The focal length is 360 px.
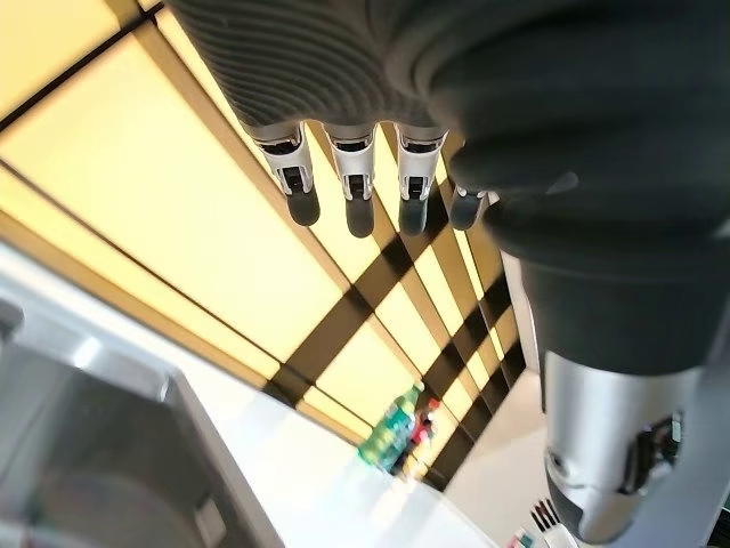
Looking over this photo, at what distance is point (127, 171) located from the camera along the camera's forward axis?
47.4cm

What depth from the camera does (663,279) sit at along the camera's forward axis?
0.064 meters

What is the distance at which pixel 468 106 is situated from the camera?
6.0 cm

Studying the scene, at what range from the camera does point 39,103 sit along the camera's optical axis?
39.2 cm

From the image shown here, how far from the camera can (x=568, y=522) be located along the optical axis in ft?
0.470

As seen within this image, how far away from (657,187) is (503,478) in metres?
1.638

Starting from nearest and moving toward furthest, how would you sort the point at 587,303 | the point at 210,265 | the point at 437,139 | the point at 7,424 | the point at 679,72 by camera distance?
1. the point at 679,72
2. the point at 587,303
3. the point at 437,139
4. the point at 7,424
5. the point at 210,265

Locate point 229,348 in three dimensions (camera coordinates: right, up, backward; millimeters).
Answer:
(-283, -107, -710)

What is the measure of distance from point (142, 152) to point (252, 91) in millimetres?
501

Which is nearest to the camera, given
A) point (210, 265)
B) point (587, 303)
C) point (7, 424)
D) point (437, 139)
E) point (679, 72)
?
point (679, 72)

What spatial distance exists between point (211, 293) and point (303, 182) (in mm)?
554

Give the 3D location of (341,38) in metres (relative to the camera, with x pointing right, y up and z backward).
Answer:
(-0.005, 0.046, -0.064)

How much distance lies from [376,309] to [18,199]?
0.672 metres

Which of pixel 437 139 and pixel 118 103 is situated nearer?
pixel 437 139

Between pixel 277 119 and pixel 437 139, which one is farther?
pixel 437 139

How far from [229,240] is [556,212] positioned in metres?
0.622

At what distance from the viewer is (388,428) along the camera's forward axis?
3.024ft

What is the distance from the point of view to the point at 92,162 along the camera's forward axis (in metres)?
0.447

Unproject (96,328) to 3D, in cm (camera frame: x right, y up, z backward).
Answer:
(-30.0, -3.6, -39.1)

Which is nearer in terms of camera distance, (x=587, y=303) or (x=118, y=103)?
(x=587, y=303)

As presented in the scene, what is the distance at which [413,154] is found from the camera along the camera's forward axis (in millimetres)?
147

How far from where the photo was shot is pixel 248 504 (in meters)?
0.321

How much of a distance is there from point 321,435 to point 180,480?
47.9 centimetres
